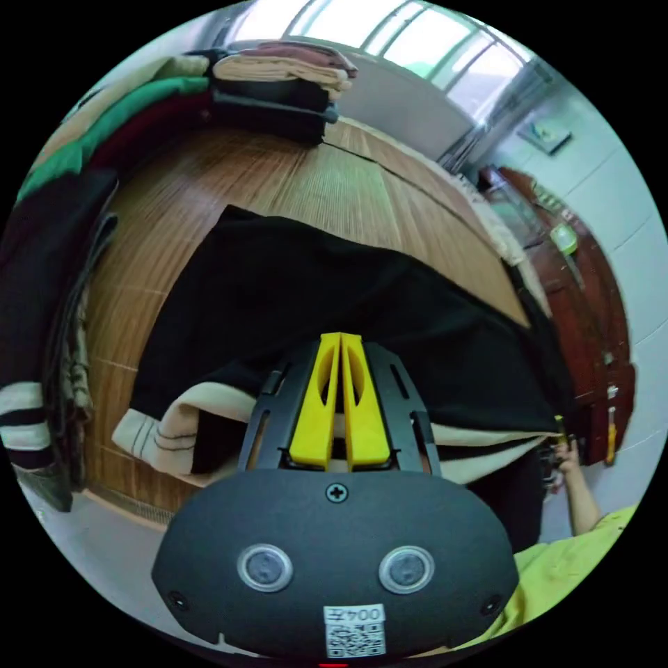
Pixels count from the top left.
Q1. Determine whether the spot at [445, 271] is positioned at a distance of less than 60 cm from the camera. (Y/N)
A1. Y

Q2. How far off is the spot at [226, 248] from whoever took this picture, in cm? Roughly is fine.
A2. roughly 18 cm

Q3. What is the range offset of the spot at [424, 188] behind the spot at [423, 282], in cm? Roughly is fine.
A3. roughly 31 cm

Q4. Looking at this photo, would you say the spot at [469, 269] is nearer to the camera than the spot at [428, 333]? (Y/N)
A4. N

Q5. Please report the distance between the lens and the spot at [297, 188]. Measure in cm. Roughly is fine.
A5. roughly 29 cm

